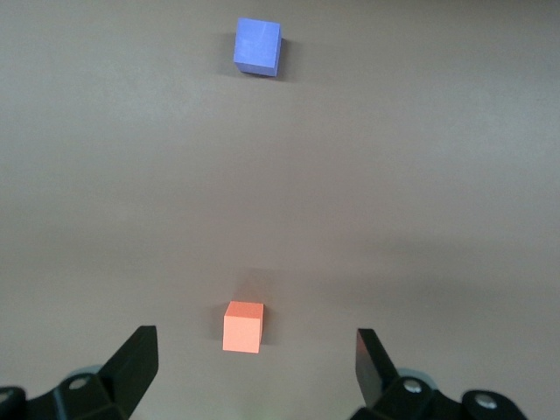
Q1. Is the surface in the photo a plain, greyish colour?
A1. Yes, the surface is plain and greyish.

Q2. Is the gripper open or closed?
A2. It is open.

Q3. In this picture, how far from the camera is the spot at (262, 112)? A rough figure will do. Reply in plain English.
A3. It's 55 cm away.

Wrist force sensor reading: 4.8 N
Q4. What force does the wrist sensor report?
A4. The wrist sensor reports a force of 4.8 N.

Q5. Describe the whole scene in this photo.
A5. Two blocks, one blue and one orange, rest on a plain greyish surface, with the blue one near the top and the orange one lower down. Two black gripper fingers reach in from the bottom corners. Soft shadows fall around the blocks.

